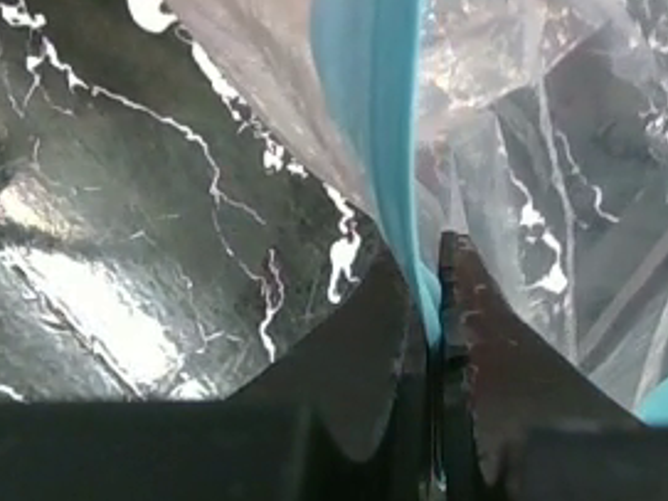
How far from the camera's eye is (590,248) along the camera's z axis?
366 mm

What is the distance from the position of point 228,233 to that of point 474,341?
202 mm

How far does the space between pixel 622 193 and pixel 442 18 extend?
109 mm

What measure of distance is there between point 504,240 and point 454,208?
1.10 inches

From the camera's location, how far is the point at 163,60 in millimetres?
278

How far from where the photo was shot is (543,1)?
344 mm

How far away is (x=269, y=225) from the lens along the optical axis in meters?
0.302

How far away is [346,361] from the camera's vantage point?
95 mm

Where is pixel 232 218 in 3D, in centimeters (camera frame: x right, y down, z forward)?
(-2.9, -1.0, 29.5)

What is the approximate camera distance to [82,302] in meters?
0.277

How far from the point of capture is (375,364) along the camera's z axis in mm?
94

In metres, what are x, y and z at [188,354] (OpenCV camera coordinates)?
(-0.042, 0.029, 0.294)

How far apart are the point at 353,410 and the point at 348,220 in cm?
23.5

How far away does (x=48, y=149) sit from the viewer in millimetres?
266

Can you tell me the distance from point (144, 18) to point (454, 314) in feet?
0.633

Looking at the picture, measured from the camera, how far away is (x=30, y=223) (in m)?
0.266

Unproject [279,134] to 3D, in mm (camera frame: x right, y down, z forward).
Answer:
(-16, -35, 293)
